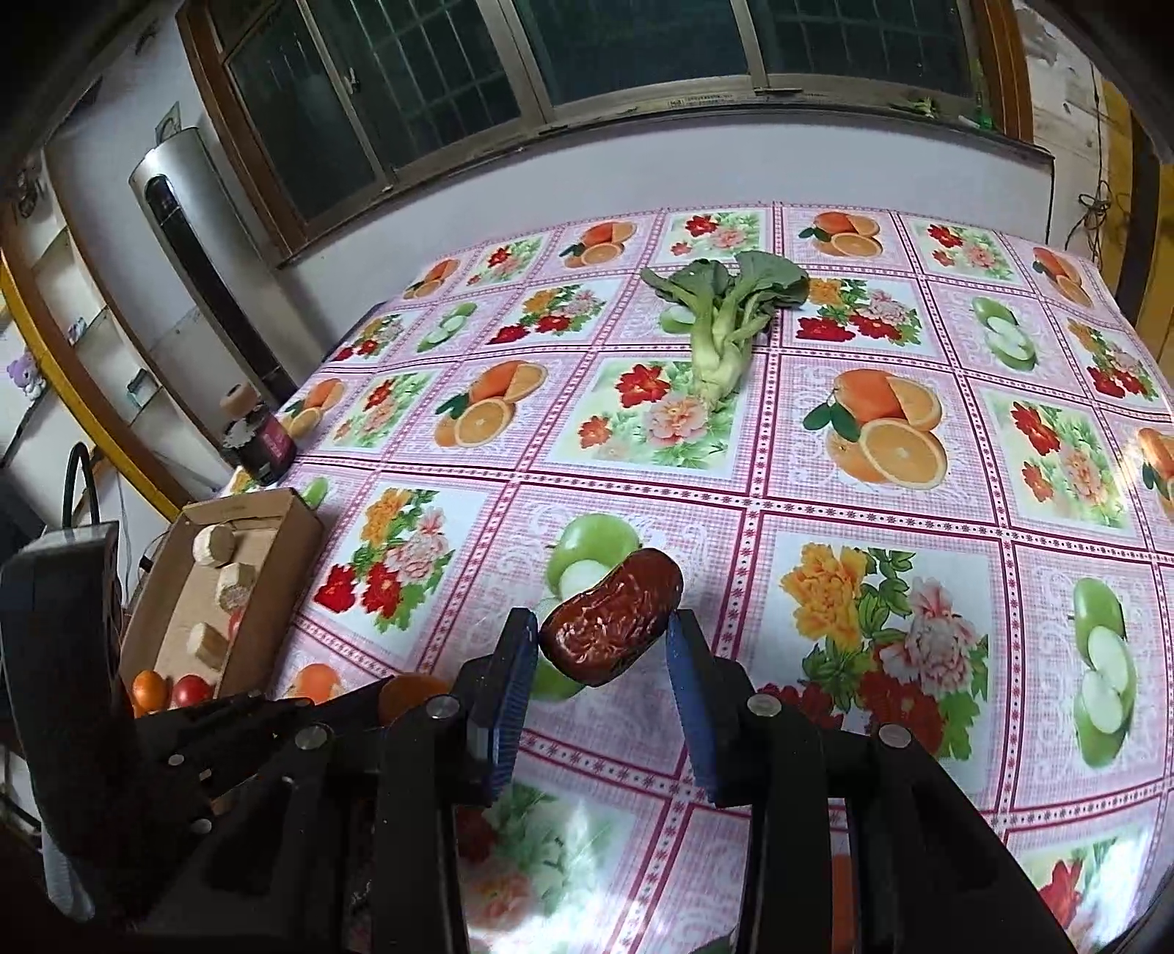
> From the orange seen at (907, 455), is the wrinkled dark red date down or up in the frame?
down
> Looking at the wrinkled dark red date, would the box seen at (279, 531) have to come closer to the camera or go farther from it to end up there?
closer
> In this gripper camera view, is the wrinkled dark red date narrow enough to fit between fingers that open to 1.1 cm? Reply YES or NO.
NO
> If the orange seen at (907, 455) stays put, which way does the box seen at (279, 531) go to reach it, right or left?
right
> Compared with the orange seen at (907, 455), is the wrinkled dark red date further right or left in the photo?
left
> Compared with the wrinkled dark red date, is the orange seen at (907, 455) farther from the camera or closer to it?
farther
